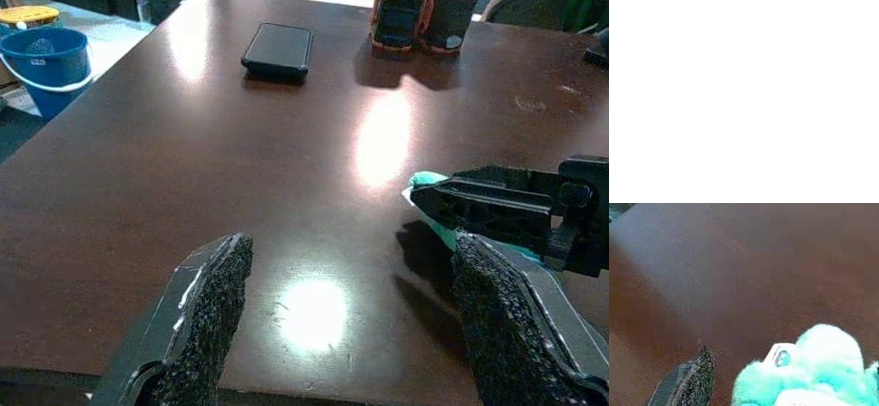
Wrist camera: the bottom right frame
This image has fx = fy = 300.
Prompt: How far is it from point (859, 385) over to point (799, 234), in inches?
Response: about 5.0 in

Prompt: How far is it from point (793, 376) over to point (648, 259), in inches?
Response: about 7.4 in

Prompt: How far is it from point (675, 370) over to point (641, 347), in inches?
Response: about 4.1 in

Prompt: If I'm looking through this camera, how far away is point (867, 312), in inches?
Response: about 5.6 in

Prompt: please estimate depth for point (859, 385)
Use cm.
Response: about 9.8 cm

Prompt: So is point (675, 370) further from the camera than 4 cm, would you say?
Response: yes

